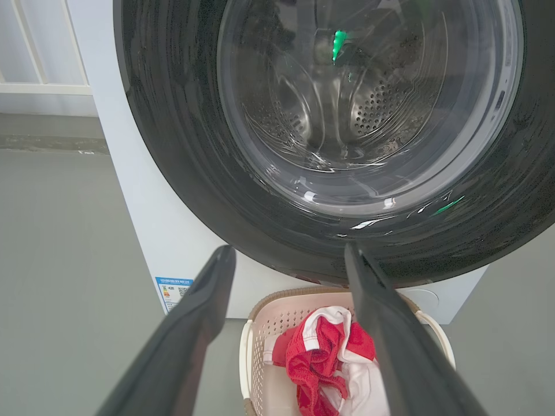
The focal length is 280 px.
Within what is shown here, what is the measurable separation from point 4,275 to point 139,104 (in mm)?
614

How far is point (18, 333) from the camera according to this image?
0.524 meters

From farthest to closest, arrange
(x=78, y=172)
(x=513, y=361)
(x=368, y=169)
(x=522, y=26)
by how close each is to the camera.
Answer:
(x=78, y=172)
(x=513, y=361)
(x=368, y=169)
(x=522, y=26)

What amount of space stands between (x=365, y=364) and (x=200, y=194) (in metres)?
0.334

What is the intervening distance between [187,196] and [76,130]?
0.843m

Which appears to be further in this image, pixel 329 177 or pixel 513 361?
pixel 513 361

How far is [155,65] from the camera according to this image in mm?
261

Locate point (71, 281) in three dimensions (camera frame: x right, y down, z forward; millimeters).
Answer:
(-434, 155, 618)

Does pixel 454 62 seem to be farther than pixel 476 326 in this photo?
No

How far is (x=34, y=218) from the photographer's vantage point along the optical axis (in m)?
0.740

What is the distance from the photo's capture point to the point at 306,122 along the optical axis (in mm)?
340

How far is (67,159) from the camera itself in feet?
3.132

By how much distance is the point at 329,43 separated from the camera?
0.921 feet

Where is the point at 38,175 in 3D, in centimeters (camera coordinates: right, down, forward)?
(-72.8, -10.0, 88.3)

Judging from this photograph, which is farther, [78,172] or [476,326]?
[78,172]

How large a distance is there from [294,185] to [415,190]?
157 mm

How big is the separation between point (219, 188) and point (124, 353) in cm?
37.7

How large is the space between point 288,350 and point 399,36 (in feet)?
1.313

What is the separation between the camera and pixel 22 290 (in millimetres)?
593

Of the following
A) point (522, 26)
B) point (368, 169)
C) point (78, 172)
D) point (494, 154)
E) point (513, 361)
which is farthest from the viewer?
point (78, 172)

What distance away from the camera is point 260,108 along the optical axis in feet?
1.074

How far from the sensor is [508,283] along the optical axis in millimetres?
622

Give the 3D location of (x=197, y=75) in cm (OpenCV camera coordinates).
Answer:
(-7.9, -13.2, 28.1)
